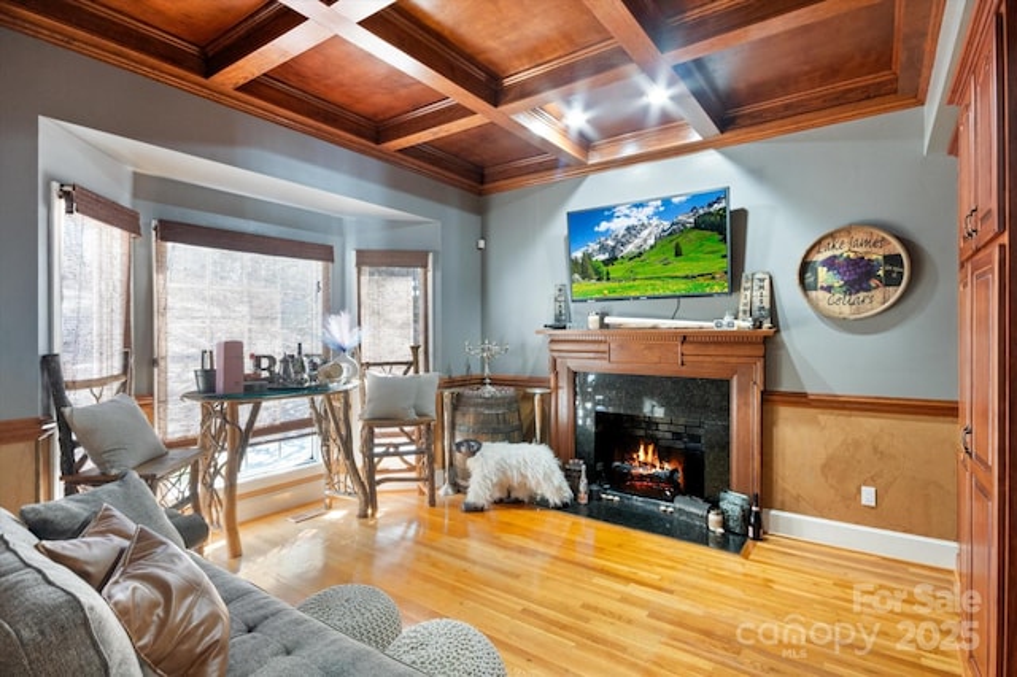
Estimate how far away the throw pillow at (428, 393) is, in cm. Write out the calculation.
Endpoints: (428, 372), (425, 417)
Physical size: about 35.4 cm
Size in pixels = sqrt((428 - 425)^2 + (417 - 372)^2) = 45 px
Focal length: about 490 px
Distance = focal length * physical size / size in pixels = 490 * 35.4 / 45 = 385.5 cm
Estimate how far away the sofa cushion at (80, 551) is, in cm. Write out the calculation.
Endpoints: (38, 541), (104, 587)
Physical size: about 17.1 cm
Size in pixels = sqrt((104 - 38)^2 + (587 - 541)^2) = 80 px
Distance = focal length * physical size / size in pixels = 490 * 17.1 / 80 = 104.7 cm
